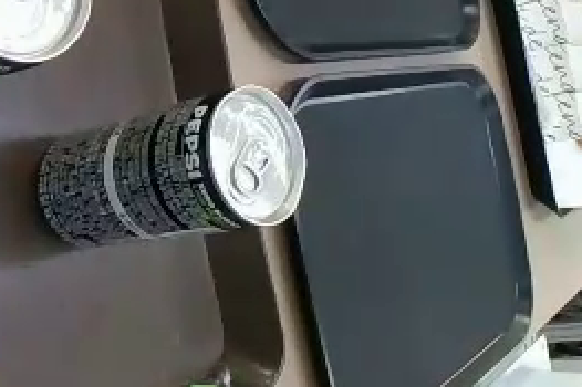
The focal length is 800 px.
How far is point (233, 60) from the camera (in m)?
0.465
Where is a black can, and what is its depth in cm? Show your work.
Location: (215, 162)
Edge pixels: (164, 114), (178, 231)
Apparent size = sqrt((178 - 164)^2 + (231 - 114)^2) = 118 px
Real size ≈ 4.3 cm
Depth = focal length * real size / apparent size = 800 * 4.3 / 118 = 29.2 cm
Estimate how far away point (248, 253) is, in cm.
41.8
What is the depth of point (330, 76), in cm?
54.4
